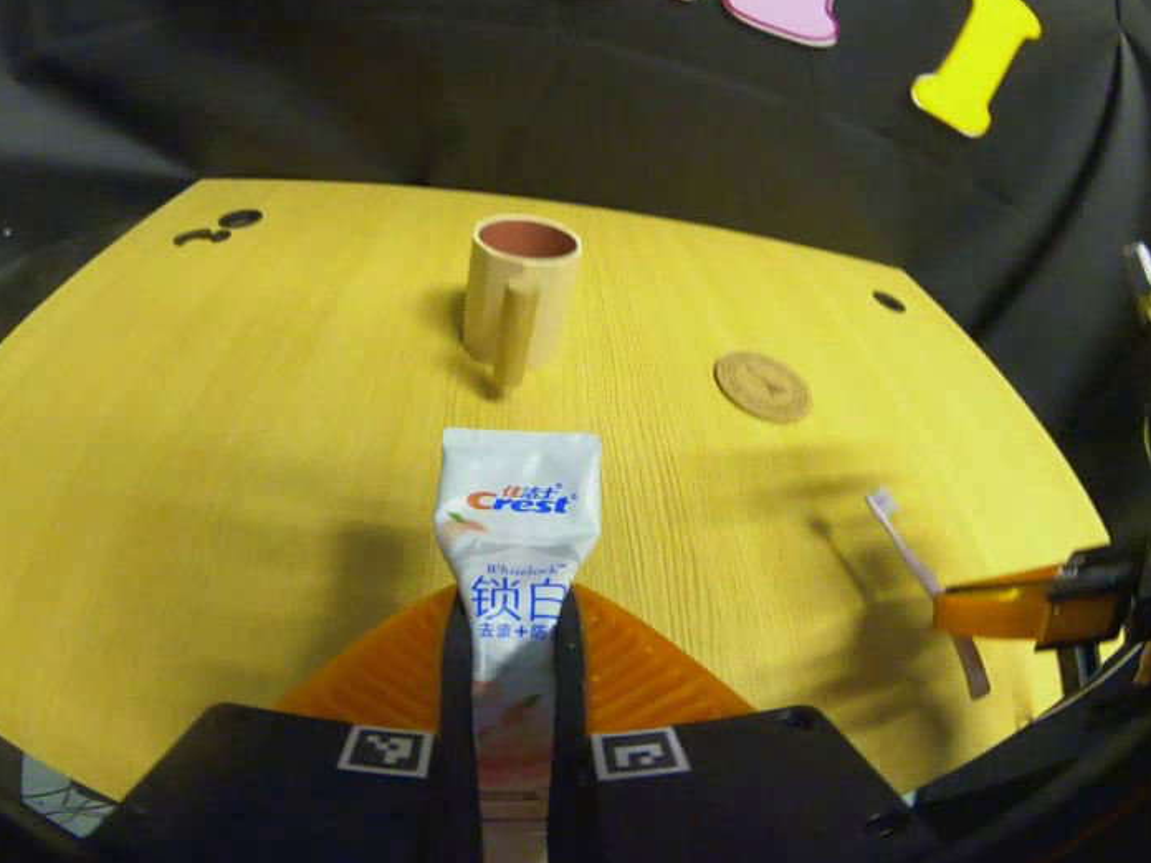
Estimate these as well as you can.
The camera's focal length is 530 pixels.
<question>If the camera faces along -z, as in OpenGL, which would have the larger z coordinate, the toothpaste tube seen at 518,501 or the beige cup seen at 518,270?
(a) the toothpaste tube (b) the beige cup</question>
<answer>a</answer>
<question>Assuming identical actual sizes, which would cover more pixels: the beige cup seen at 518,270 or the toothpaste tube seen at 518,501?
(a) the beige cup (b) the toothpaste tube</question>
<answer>b</answer>
